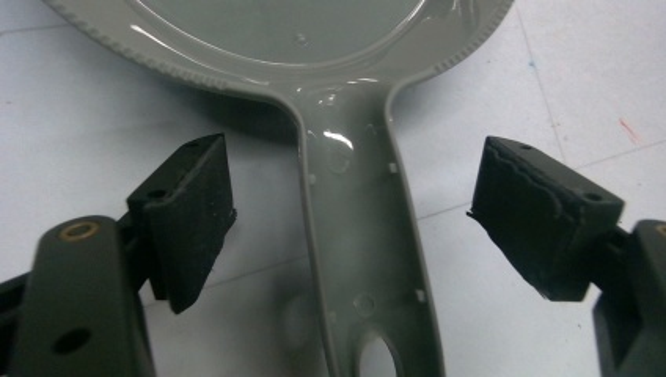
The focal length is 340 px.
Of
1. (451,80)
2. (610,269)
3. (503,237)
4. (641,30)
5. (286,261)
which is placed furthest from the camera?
(641,30)

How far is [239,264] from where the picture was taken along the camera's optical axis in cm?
11.3

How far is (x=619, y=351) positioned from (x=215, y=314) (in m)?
0.104

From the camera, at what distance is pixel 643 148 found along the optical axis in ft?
0.520

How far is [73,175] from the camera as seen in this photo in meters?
0.103

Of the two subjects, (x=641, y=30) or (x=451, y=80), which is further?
(x=641, y=30)

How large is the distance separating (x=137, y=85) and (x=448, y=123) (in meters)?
0.114

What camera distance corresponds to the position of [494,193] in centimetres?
9.6

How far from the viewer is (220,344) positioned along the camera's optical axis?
11.0cm

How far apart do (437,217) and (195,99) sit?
3.84 inches

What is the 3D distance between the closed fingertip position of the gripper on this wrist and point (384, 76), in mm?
34

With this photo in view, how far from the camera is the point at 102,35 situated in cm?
8.3

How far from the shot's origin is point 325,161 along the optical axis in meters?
0.097

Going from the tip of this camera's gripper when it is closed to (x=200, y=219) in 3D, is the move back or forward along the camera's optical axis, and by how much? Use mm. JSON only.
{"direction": "back", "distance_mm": 25}

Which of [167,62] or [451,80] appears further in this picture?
[451,80]

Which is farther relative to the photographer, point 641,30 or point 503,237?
point 641,30

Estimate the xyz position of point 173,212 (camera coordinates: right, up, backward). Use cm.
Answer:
(-3.3, -0.5, -7.0)

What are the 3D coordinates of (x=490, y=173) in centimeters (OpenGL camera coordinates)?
(4.5, 0.4, -9.7)

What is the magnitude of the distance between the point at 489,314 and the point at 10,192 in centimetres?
16.5

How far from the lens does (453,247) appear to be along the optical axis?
0.131m

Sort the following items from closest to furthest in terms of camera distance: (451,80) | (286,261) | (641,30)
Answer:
(286,261) < (451,80) < (641,30)

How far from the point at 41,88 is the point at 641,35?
251mm

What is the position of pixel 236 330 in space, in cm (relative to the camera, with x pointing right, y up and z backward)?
(-3.2, -4.7, -11.2)

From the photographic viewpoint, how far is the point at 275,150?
0.120m

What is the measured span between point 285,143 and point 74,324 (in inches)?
3.27

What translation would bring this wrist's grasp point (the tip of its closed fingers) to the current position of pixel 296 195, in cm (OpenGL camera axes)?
(-1.8, -0.7, -1.3)

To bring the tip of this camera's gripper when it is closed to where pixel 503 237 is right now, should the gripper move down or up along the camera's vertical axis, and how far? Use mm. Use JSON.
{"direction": "down", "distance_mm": 18}
